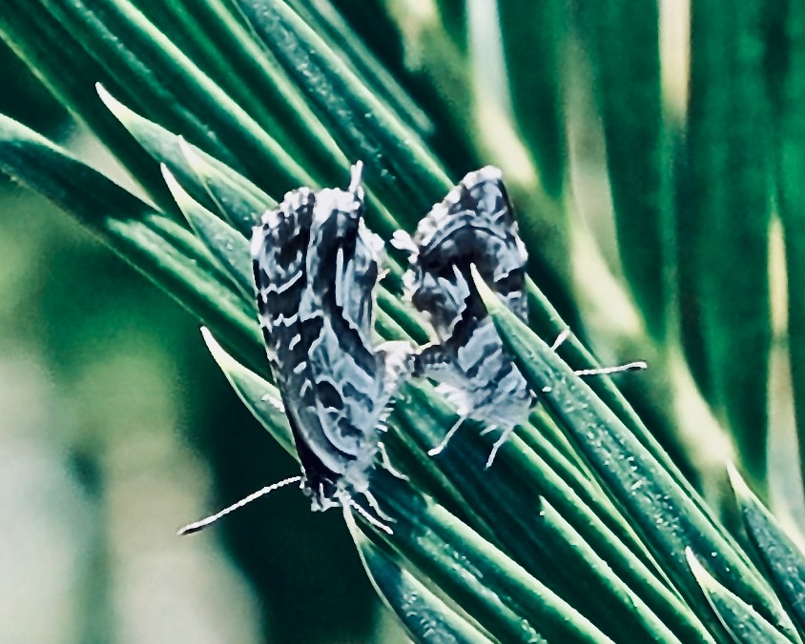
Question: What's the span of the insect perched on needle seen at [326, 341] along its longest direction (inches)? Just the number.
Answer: 0.5

